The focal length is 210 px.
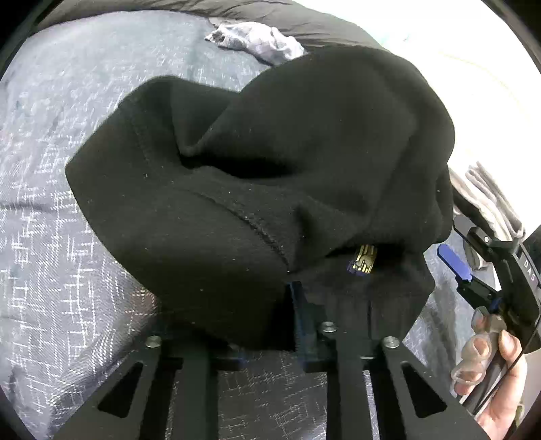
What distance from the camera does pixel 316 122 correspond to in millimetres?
108

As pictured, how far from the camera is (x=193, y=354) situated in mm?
64

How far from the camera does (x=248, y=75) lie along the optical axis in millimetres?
233

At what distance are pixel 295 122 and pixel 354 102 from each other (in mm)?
44

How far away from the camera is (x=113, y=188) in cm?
8.6

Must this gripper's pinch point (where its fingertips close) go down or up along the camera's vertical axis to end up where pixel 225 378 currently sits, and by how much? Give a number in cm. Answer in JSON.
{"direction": "down", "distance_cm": 4.5}

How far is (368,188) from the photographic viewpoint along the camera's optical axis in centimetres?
10.6

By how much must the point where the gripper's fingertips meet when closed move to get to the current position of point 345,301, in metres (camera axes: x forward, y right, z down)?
(0.009, 0.054, 0.016)

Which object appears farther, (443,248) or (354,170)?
(443,248)

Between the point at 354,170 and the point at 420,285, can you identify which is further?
the point at 420,285

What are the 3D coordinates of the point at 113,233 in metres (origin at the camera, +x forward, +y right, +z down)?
(0.083, -0.079, 0.001)

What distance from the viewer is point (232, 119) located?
0.097 meters

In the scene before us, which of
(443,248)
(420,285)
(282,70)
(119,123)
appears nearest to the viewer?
(119,123)

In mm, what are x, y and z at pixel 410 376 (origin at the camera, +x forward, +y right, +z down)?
(48, 50, 52)

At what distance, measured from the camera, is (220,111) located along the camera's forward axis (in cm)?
10.4

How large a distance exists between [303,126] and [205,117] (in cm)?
5.6

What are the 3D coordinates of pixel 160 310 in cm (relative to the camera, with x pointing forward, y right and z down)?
(8.9, -5.6, 4.0)

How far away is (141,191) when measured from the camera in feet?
0.310

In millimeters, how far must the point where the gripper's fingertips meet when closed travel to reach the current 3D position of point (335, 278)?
45

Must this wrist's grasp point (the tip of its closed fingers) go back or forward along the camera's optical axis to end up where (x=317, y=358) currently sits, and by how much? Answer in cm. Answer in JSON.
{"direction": "back", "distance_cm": 6.7}

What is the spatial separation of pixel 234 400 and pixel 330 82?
0.651 feet

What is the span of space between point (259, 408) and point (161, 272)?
0.305ft

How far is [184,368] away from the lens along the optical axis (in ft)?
0.180

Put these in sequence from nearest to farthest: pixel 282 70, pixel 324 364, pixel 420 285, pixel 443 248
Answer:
pixel 324 364 < pixel 282 70 < pixel 420 285 < pixel 443 248

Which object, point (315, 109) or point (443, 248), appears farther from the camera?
point (443, 248)

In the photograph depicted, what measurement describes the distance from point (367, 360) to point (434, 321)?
233 millimetres

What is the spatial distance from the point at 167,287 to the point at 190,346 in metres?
0.025
